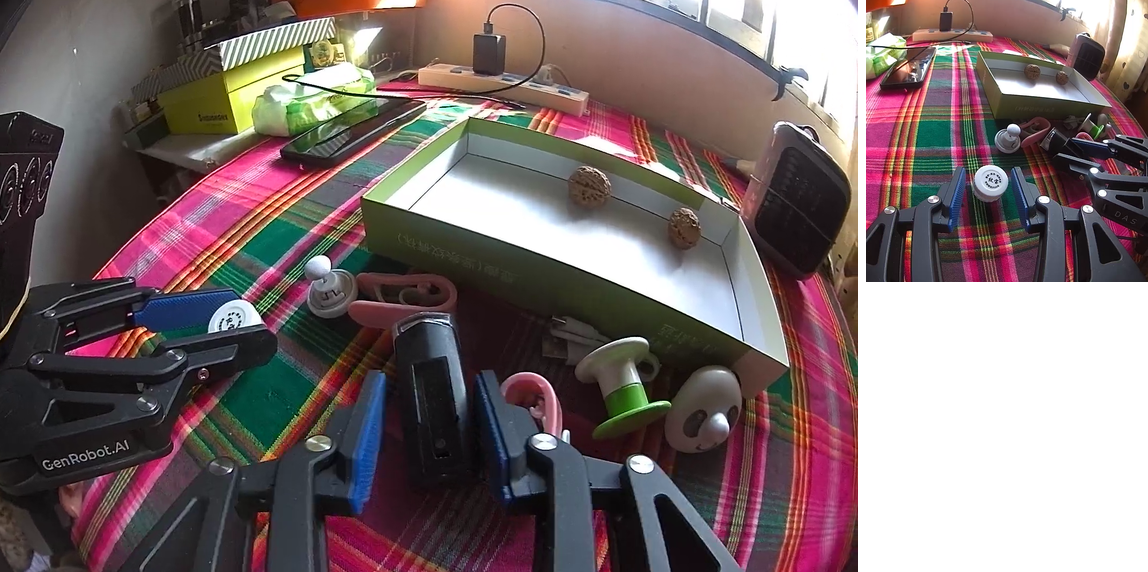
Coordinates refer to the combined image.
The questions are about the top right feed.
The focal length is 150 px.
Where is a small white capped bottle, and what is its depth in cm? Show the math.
Location: (990, 181)
Edges: (974, 176), (1005, 191)
Span in the image = √((1005 - 974)² + (191 - 176)²) = 34 px
True span ≈ 2.6 cm
Distance from the camera = focal length · true span / span in the image = 150 · 2.6 / 34 = 11.5 cm
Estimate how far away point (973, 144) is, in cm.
15.2
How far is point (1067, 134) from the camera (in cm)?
18.9
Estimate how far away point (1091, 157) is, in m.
0.141
